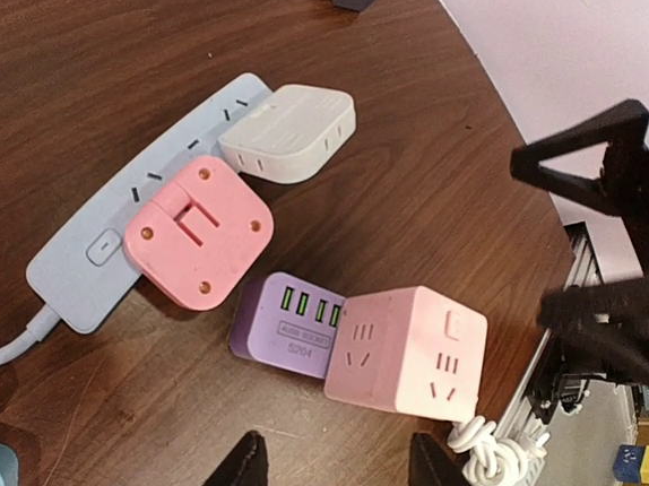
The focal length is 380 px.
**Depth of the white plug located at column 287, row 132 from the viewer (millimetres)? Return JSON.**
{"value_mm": 178}

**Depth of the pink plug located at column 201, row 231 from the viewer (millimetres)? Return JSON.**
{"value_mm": 169}

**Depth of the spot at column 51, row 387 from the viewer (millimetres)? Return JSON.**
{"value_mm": 151}

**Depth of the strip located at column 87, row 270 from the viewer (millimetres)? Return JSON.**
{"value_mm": 151}

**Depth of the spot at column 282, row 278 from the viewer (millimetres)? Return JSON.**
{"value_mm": 200}

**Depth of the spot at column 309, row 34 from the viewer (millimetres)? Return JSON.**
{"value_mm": 285}

